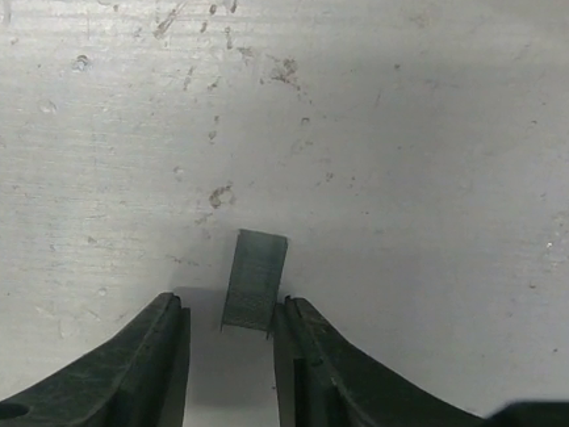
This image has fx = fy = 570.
Input: Guess how far the spot at [289, 206] is from the lens. Tell me briefly.
Output: About 14.4cm.
Input: Guess how far the spot at [206, 372] is from the lens. Tell me briefly.
Output: About 15.3cm.
Input: Guess how far the spot at [468, 67] is from the lens. Tell me briefly.
Output: About 13.9cm.
Input: Guess how far the spot at [513, 121] is from the lens. Tell me briefly.
Output: About 14.3cm.
Input: Guess how far the spot at [117, 381] is from the lens. Tell me briefly.
Output: About 8.4cm.
